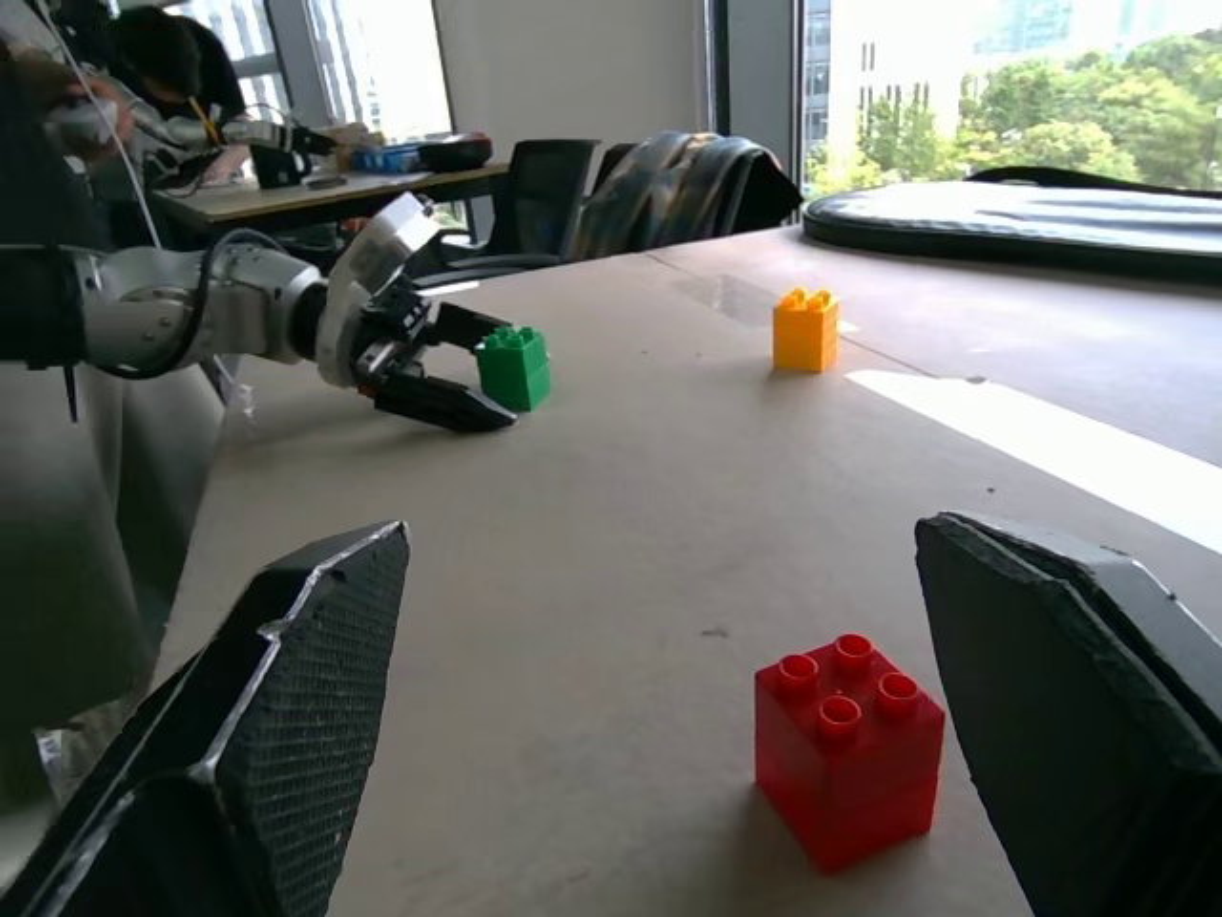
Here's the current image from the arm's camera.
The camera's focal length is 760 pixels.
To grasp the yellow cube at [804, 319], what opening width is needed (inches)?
about 1.4 in

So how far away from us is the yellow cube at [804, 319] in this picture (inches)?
about 16.9 in

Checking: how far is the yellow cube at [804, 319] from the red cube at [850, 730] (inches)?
about 12.1 in

